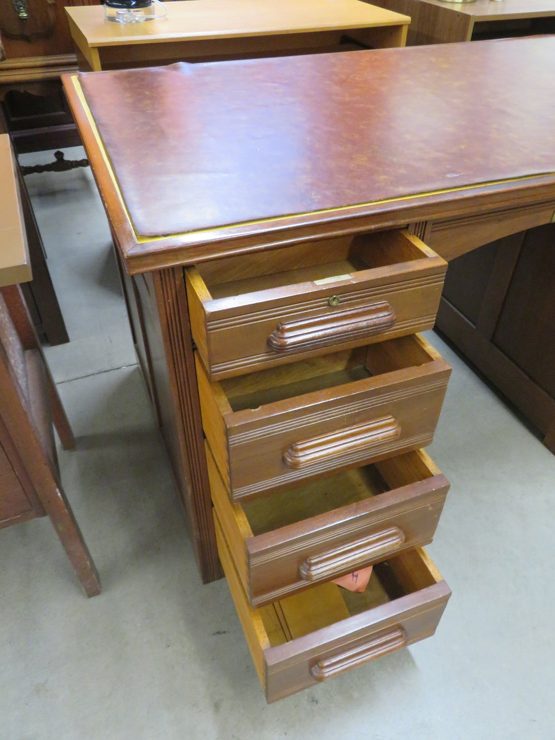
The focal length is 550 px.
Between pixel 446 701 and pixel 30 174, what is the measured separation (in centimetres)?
294

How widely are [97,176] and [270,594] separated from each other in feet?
2.16

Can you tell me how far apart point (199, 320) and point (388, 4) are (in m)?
2.64

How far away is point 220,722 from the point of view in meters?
0.96

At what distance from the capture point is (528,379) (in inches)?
57.7

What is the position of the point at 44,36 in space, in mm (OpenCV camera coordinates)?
(-1062, -1524, 2495)

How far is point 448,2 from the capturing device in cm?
212

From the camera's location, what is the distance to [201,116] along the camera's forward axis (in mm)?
987

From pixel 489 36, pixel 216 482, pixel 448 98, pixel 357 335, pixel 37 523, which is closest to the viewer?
pixel 357 335

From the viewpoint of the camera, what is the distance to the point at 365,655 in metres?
0.86

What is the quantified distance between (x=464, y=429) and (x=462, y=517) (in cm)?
29

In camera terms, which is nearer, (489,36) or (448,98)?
(448,98)

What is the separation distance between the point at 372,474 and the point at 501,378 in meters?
0.74

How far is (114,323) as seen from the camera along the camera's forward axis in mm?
1867

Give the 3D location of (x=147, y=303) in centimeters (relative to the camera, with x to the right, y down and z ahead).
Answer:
(-22, -11, 94)

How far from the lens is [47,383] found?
123 centimetres

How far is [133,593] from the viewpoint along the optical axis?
114 centimetres

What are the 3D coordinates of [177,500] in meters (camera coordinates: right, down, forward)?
(-0.24, 0.31, 1.32)

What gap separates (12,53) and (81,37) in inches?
47.3

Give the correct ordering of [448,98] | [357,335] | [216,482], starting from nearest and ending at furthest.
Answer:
[357,335] → [216,482] → [448,98]

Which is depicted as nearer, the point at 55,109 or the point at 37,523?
the point at 37,523

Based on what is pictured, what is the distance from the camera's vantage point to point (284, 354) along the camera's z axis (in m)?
0.71

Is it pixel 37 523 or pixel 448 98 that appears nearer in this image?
pixel 448 98
